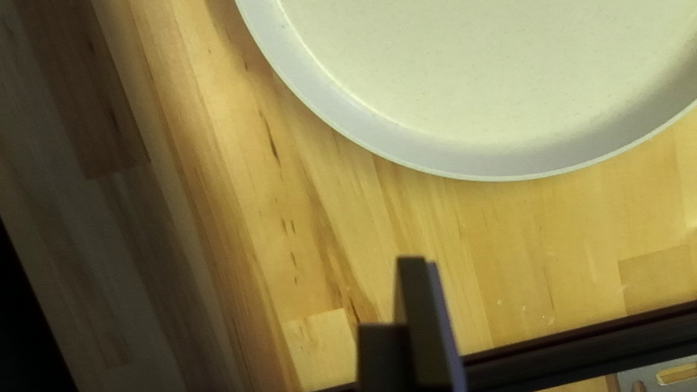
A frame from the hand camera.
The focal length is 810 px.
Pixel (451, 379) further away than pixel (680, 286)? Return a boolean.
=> False
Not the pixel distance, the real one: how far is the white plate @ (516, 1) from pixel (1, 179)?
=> ~25.9 cm
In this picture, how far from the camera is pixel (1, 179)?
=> ~40.0 cm
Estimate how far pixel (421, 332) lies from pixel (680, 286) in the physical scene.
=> ~33.4 cm
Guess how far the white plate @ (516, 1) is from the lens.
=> ~37.4 cm
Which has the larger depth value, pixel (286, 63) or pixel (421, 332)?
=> Pixel (286, 63)
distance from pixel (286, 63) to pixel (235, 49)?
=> ~3.1 cm
